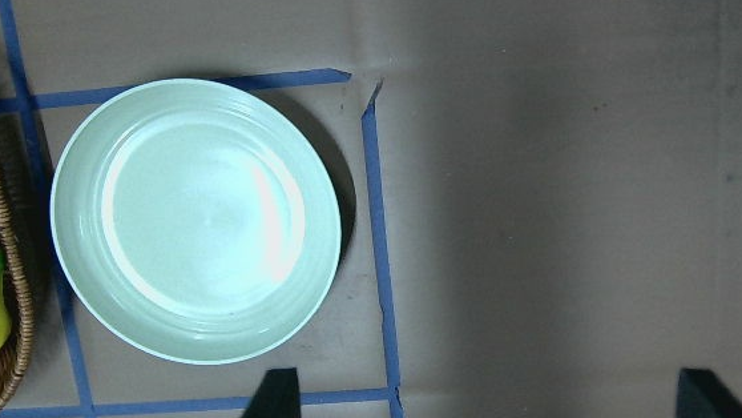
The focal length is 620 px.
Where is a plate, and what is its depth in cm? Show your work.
Pixel: (197, 217)
Endpoints: (51, 222), (338, 222)
Span in pixels = 338 - 51 = 287 px
Real span: about 19.3 cm
Depth = focal length * real span / span in pixels = 620 * 19.3 / 287 = 41.7 cm
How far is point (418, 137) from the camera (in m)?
0.42
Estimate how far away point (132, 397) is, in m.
0.47
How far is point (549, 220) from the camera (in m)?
0.43
